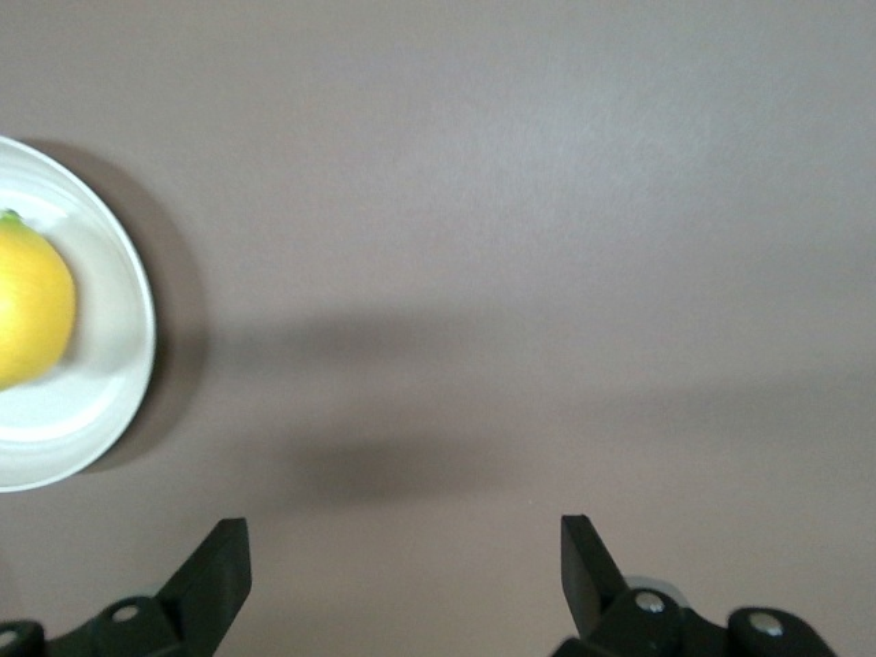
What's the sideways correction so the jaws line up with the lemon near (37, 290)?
Seen from the wrist camera, the lemon near (37, 290) is offset from the fingertips by 0.191 meters left.
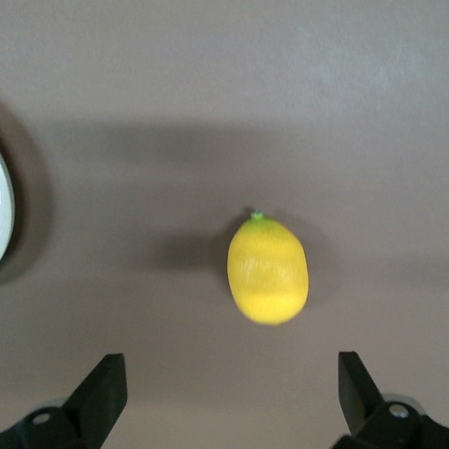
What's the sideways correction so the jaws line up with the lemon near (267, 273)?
Seen from the wrist camera, the lemon near (267, 273) is offset from the fingertips by 0.020 meters right.
